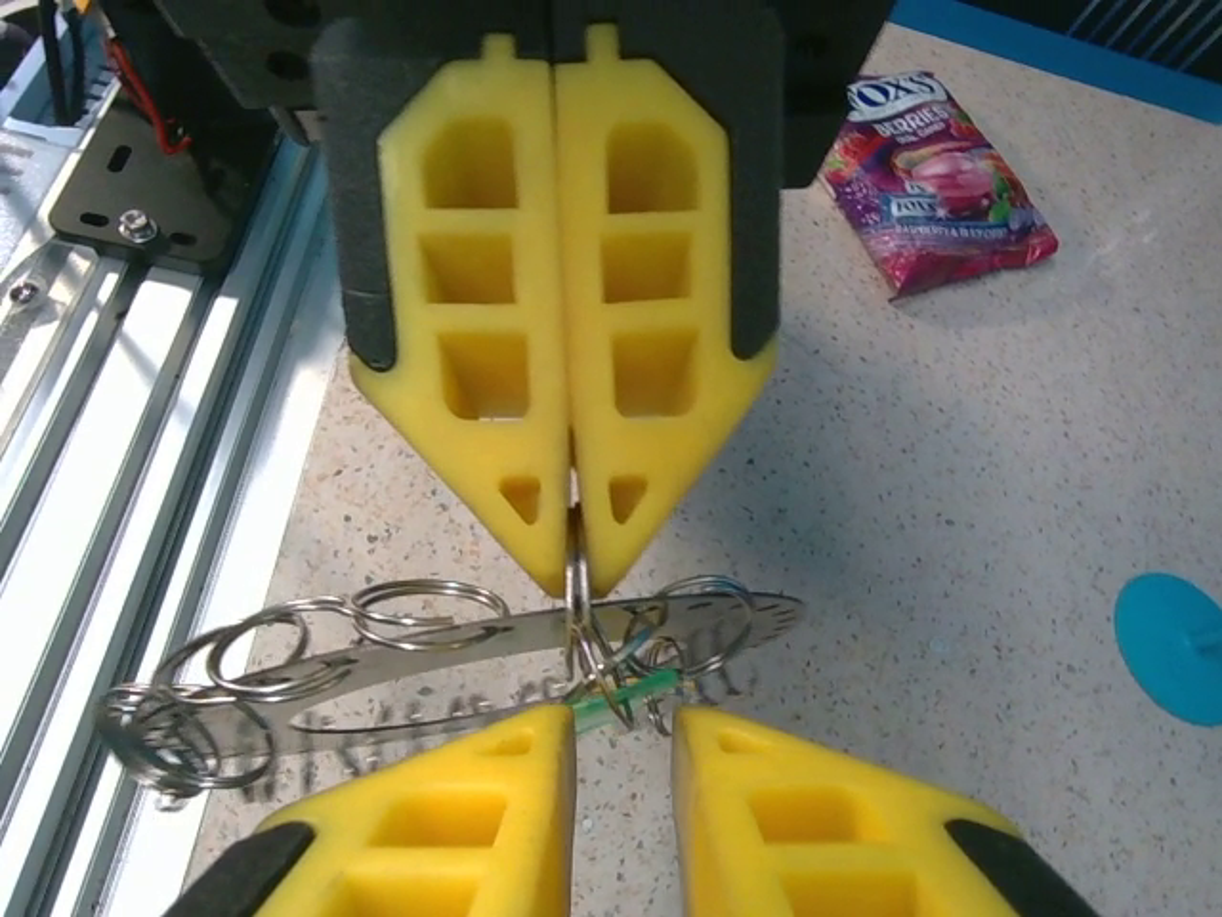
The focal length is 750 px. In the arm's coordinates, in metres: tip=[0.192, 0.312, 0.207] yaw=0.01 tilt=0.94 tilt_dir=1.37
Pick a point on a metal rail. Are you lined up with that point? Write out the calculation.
Metal rail: at (115, 383)
Going straight down, the gripper lands at: (475, 802)
Gap right in the image ≈ -0.154 m
Gap up in the image ≈ 0.151 m
Image right, in the arm's axes = (cos(yaw), sin(yaw)) = (cos(0.01), sin(0.01)) = (1.000, 0.010)
Image up, in the arm's axes = (-sin(yaw), cos(yaw)) = (-0.010, 1.000)
Move = gap right * image right + gap up * image up = -0.154 * (1.000, 0.010) + 0.151 * (-0.010, 1.000) = (-0.156, 0.149) m
Target = tip + move = (0.192, 0.312) + (-0.156, 0.149) = (0.036, 0.461) m
Length of the move = sqrt((-0.156)^2 + 0.149^2) = 0.216 m
Lined up (within 0.02 m)? 0.216 >= 0.02, so no
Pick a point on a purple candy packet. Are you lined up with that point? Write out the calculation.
Purple candy packet: at (936, 182)
Going straight down, the gripper lands at: (475, 802)
Gap right in the image ≈ 0.232 m
Gap up in the image ≈ 0.320 m
Image right, in the arm's axes = (cos(yaw), sin(yaw)) = (cos(0.01), sin(0.01)) = (1.000, 0.010)
Image up, in the arm's axes = (-sin(yaw), cos(yaw)) = (-0.010, 1.000)
Move = gap right * image right + gap up * image up = 0.232 * (1.000, 0.010) + 0.320 * (-0.010, 1.000) = (0.229, 0.322) m
Target = tip + move = (0.192, 0.312) + (0.229, 0.322) = (0.421, 0.634) m
Length of the move = sqrt(0.229^2 + 0.322^2) = 0.395 m
Lined up (within 0.02 m)? 0.395 >= 0.02, so no
